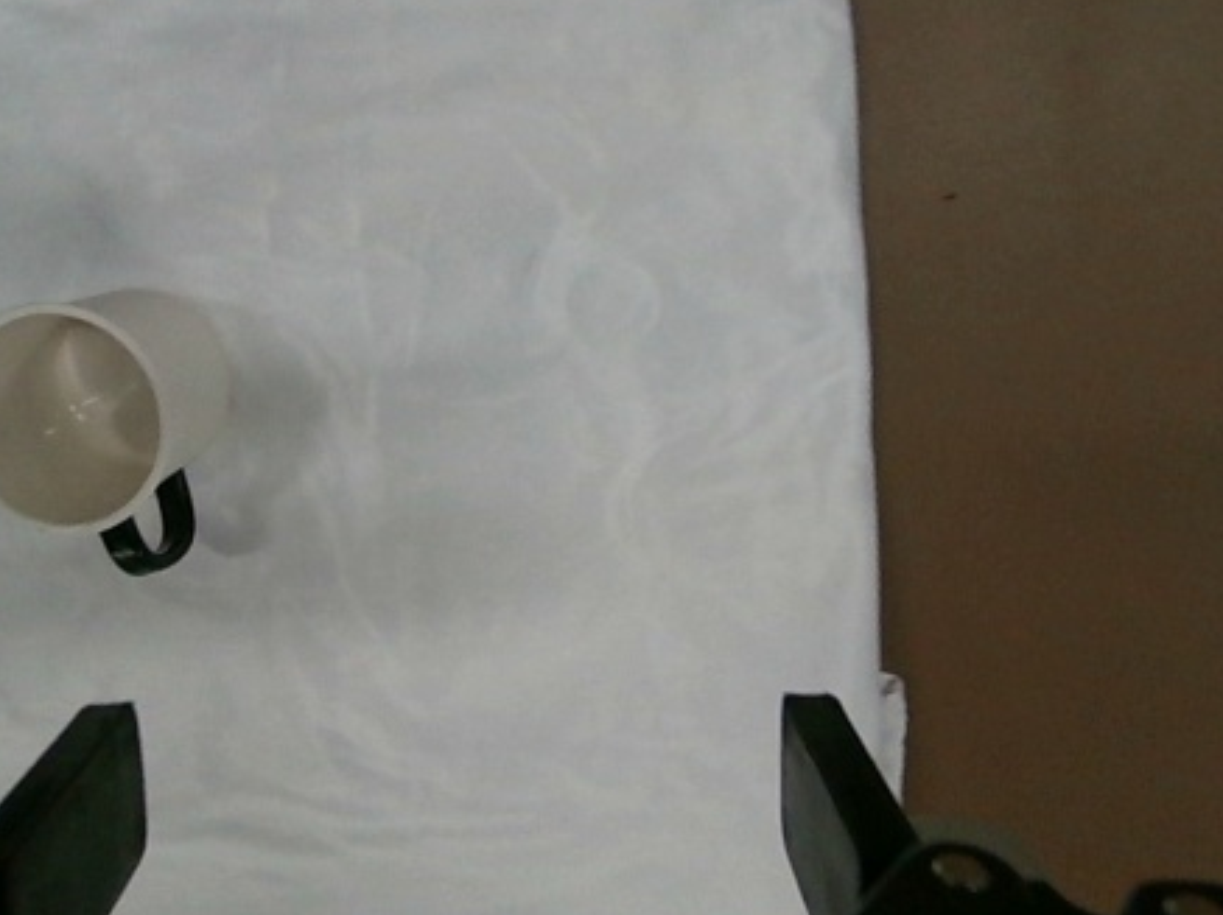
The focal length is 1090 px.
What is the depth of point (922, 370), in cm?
49.6
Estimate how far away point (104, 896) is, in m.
0.134
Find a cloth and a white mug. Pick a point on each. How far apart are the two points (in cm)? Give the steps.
Cloth: pixel (457, 88), depth ≈ 49.2 cm
White mug: pixel (96, 395), depth ≈ 50.0 cm
Difference across the image ≈ 21.9 cm
Depth difference = 50.0 - 49.2 = 0.8 cm
Distance = sqrt(difference across the image^2 + depth difference^2) = sqrt(21.9^2 + 0.8^2) = 21.9 cm
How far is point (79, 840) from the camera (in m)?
0.128
